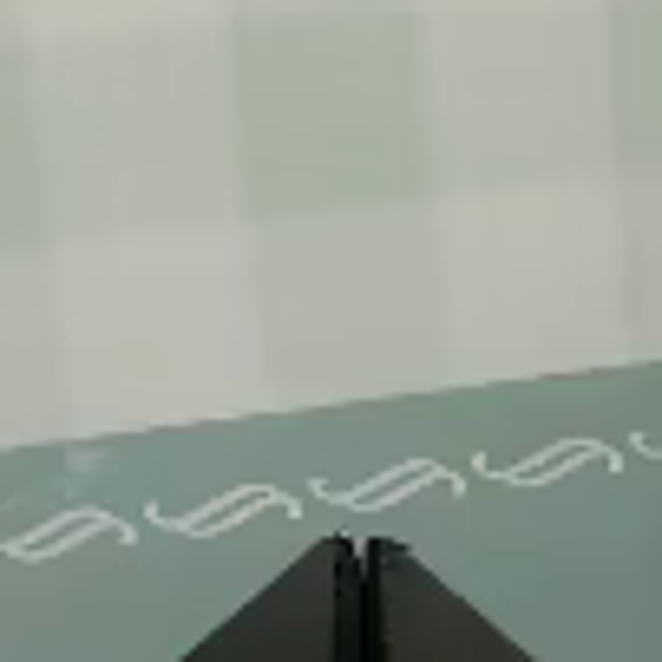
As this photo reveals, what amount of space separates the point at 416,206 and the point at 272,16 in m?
0.048

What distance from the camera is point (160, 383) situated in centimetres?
32.5

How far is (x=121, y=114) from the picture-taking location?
31.7 centimetres

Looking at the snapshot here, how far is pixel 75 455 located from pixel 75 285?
0.115 feet

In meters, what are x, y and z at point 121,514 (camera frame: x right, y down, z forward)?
(-0.043, 0.038, 0.327)

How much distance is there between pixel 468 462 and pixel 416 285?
0.131ft

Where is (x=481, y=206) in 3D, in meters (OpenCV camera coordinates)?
(0.031, -0.026, 0.328)

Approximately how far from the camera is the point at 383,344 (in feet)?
1.080

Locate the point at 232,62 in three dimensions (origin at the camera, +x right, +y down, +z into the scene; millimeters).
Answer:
(-20, -54, 318)

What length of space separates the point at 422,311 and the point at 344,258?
2.0cm

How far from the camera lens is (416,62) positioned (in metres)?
0.322

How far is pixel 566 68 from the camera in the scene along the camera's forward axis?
32.6cm

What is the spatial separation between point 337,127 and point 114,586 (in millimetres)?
106

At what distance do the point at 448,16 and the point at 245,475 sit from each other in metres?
0.103

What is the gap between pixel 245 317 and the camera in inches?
12.79

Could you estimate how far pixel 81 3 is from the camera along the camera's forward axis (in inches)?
12.31

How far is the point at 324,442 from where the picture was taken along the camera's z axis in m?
0.330

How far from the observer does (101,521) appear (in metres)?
0.327
